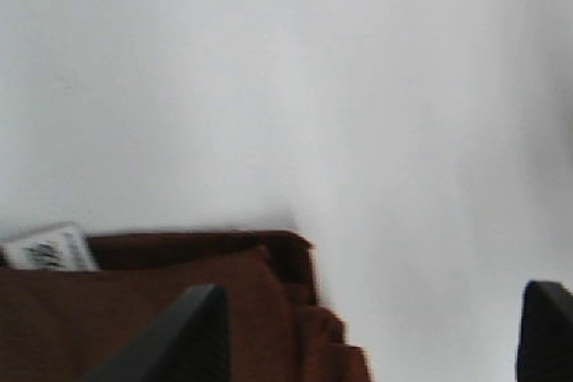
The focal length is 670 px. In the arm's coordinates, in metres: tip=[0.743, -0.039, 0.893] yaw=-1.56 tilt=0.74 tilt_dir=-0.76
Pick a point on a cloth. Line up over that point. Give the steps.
Cloth: pixel (25, 332)
Going straight down, the gripper lands at: (148, 287)
Error right in the image ≈ -0.039 m
Error up in the image ≈ -0.012 m
Image right, in the arm's axes = (cos(yaw), sin(yaw)) = (cos(-1.56), sin(-1.56)) = (0.011, -1.000)
Image up, in the arm's axes = (-sin(yaw), cos(yaw)) = (1.000, 0.011)
Move = error right · image right + error up · image up = -0.039 · (0.011, -1.000) + (-0.012) · (1.000, 0.011) = (-0.012, 0.039) m
Goal = tip + move = (0.743, -0.039) + (-0.012, 0.039) = (0.731, 0.000) m
Length of the move = √((-0.012)² + 0.039²) = 0.041 m
Already lined up (within 0.02 m)? 0.041 ≥ 0.02, so no
